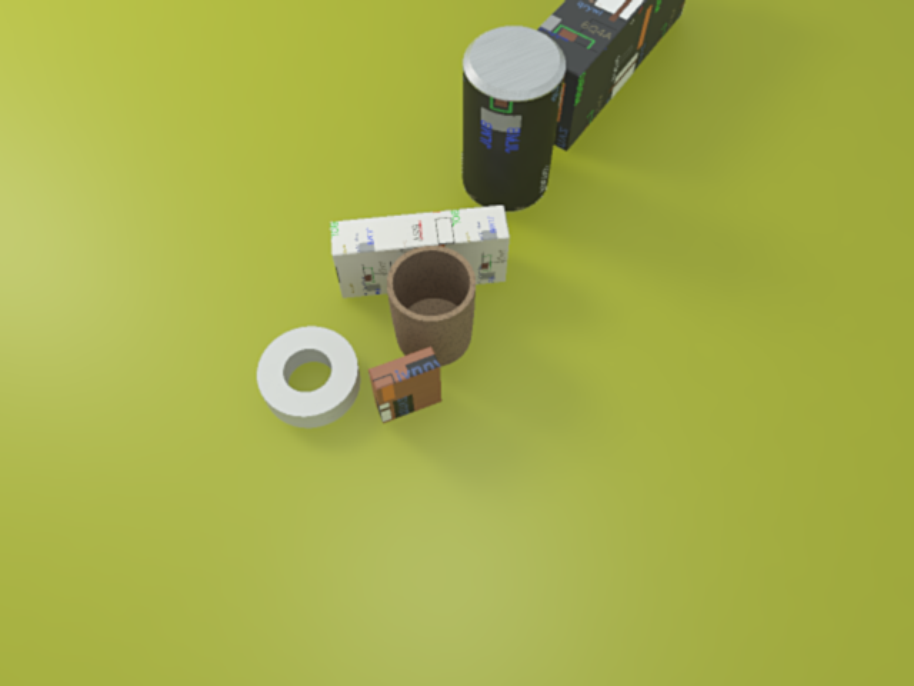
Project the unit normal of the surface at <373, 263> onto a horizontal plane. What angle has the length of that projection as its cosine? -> About 0°.
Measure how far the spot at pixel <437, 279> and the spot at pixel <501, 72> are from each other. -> About 5.5 inches.
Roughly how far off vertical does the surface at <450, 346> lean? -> About 2°.
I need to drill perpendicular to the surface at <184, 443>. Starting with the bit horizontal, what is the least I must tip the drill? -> About 90°.
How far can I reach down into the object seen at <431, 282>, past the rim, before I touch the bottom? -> About 2.2 inches.
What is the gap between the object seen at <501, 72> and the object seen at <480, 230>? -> About 1.3 inches.
